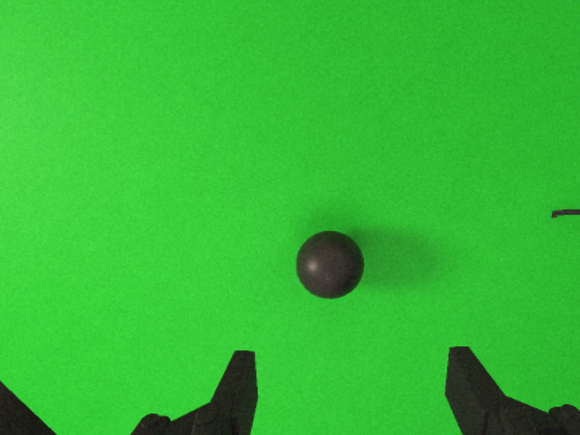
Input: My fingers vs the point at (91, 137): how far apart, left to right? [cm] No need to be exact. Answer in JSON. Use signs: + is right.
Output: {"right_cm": -14}
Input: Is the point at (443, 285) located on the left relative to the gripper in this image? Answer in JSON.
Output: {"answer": false}
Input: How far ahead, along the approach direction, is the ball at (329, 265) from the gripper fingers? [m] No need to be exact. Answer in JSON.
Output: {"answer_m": 0.08}
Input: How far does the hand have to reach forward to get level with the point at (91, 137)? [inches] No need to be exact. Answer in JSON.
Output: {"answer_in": 4}
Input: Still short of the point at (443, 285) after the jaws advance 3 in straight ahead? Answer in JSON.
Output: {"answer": true}
